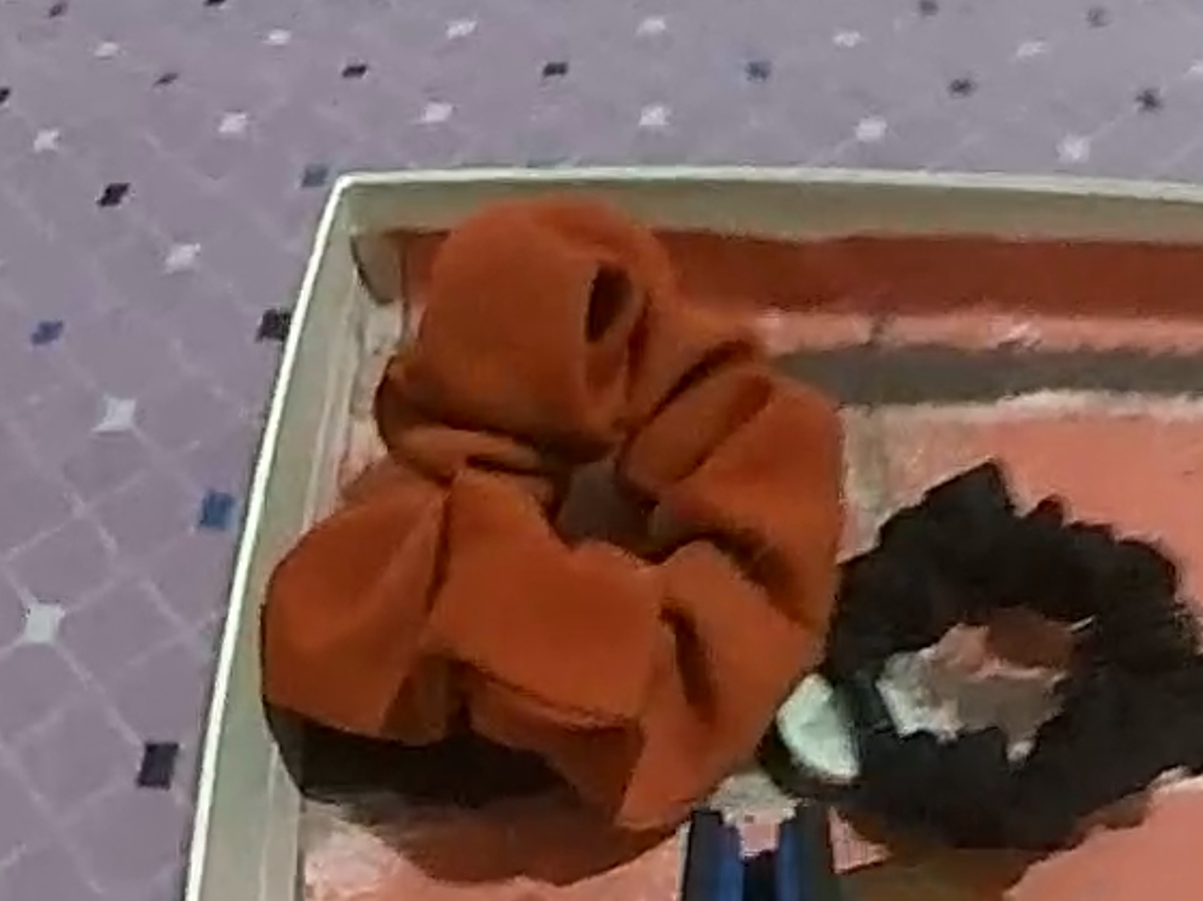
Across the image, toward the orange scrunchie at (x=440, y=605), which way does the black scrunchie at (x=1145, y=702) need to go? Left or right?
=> left
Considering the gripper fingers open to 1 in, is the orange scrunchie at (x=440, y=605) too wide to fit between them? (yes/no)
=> yes
